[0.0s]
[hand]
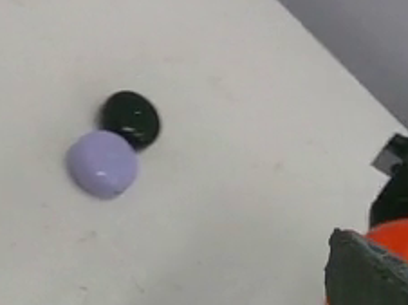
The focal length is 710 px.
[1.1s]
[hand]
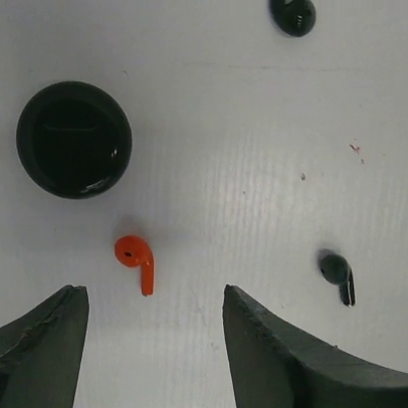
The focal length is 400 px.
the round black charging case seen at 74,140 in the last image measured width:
4.7 cm
